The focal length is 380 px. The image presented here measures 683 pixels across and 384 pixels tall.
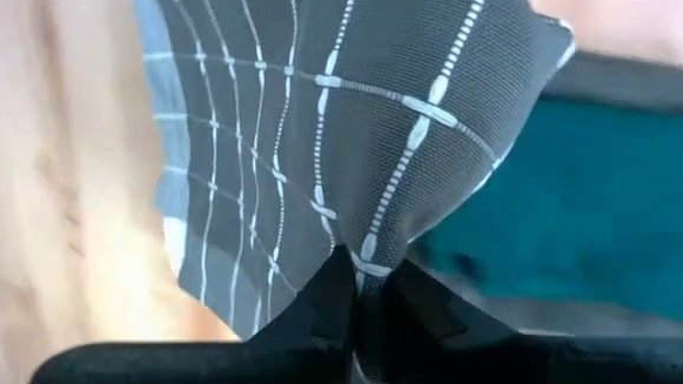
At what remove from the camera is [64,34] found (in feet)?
0.80

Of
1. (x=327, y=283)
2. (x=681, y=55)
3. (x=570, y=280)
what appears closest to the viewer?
(x=327, y=283)

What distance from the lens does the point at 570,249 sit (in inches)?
11.03

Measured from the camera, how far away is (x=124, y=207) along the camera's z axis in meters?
0.28

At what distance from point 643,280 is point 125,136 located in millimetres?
394

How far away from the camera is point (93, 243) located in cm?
29.2

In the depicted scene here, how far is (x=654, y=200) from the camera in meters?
0.27

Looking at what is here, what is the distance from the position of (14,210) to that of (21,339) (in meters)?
0.13

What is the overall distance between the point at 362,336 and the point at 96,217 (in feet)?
0.92

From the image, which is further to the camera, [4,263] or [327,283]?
[4,263]

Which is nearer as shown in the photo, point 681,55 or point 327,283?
point 327,283

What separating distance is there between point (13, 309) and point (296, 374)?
0.41 metres

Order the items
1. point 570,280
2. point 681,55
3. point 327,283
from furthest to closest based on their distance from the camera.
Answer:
point 570,280 → point 681,55 → point 327,283

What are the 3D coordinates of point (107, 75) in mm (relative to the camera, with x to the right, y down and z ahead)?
(-157, -78, 250)

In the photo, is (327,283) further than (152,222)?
No

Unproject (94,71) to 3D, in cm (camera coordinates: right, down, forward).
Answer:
(-16.6, -8.1, 24.9)

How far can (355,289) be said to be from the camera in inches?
3.07

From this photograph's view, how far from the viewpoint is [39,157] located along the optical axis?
271 millimetres

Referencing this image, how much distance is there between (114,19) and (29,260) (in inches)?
8.20

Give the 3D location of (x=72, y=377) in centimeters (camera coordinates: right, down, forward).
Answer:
(-2.4, 1.6, 3.2)

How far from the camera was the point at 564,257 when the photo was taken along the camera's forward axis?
28.2cm

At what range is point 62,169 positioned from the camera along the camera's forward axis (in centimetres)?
27.3
